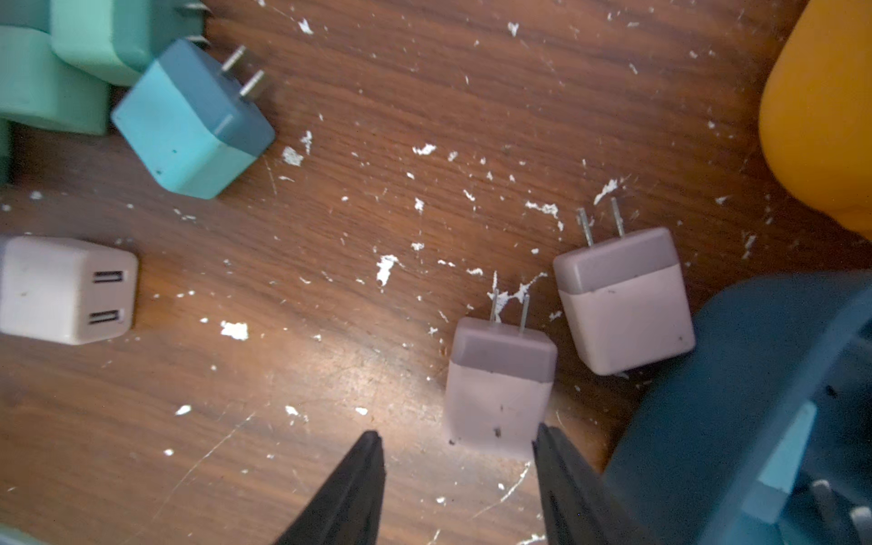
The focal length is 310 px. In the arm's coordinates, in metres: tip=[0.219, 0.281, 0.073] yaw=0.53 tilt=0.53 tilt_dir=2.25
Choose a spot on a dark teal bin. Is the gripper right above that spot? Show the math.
Dark teal bin: at (736, 368)
Spot straight below the gripper: (458, 408)
Error right in the picture ≈ 0.089 m
Error up in the picture ≈ 0.024 m
Picture right, in the arm's axes = (cos(yaw), sin(yaw)) = (cos(0.53), sin(0.53)) = (0.863, 0.506)
Picture up, in the arm's axes = (-sin(yaw), cos(yaw)) = (-0.506, 0.863)
Move = error right × picture right + error up × picture up = 0.089 × (0.863, 0.506) + 0.024 × (-0.506, 0.863) = (0.065, 0.066) m
Goal = tip + move = (0.219, 0.281) + (0.065, 0.066) = (0.284, 0.347) m
Distance to move = √(0.065² + 0.066²) = 0.093 m
Lined up (within 0.02 m)? 0.093 ≥ 0.02, so no
